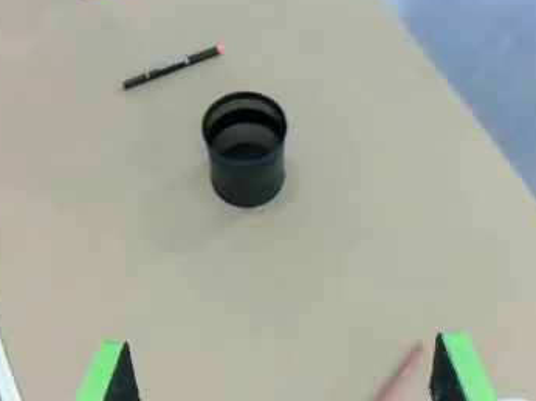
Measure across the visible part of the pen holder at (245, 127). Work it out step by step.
Real size: about 12.1 cm
Opposite edges: (243, 92), (243, 206)
Apparent size = 206 - 92 = 114 px
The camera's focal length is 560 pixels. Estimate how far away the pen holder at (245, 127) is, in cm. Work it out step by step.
Depth = focal length * real size / apparent size = 560 * 12.1 / 114 = 59.4 cm
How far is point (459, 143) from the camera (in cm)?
64.4
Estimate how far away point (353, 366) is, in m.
0.530
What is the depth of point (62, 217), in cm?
59.8
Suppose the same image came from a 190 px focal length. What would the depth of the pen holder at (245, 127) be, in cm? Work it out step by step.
Depth = focal length * real size / apparent size = 190 * 12.1 / 114 = 20.2 cm
